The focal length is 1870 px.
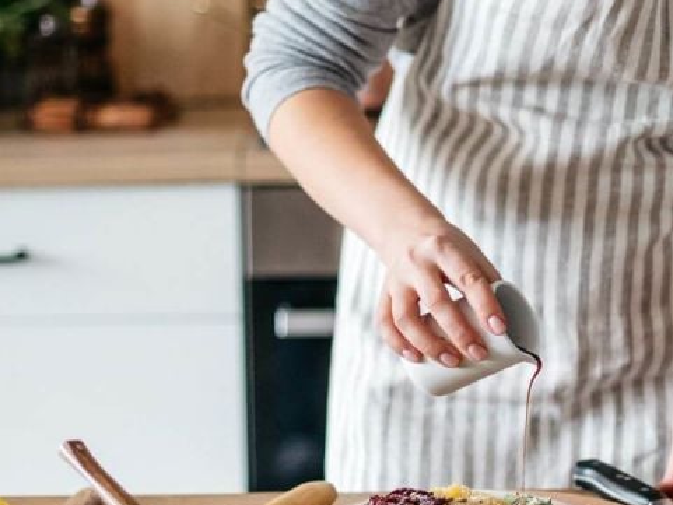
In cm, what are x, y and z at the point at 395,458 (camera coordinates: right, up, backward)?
(6, -20, -185)

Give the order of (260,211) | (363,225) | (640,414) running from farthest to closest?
(260,211)
(640,414)
(363,225)

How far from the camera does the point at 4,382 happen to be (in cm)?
278

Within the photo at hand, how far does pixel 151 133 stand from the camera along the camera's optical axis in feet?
9.67

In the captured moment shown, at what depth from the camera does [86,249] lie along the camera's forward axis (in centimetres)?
273

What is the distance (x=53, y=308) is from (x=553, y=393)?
1149mm

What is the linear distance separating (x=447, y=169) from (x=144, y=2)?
5.04 ft

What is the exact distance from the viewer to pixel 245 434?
9.06ft

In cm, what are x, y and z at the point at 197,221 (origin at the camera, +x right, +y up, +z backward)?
(-20, 4, -272)

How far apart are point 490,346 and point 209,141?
1500mm

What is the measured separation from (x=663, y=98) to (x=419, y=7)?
0.82 ft

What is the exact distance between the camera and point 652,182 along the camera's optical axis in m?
1.78

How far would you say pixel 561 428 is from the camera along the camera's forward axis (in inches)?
70.6

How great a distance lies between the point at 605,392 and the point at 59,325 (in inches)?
45.9

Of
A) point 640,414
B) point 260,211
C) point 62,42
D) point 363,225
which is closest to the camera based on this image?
point 363,225

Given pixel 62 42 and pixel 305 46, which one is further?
pixel 62 42

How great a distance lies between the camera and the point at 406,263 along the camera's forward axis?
1395mm

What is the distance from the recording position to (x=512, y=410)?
70.9 inches

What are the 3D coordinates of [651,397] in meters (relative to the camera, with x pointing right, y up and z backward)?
(0.30, -0.14, -1.79)

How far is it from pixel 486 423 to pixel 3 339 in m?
1.14

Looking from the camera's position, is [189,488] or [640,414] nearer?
[640,414]

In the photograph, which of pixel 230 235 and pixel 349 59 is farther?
pixel 230 235

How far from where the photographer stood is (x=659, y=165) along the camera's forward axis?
1776 mm
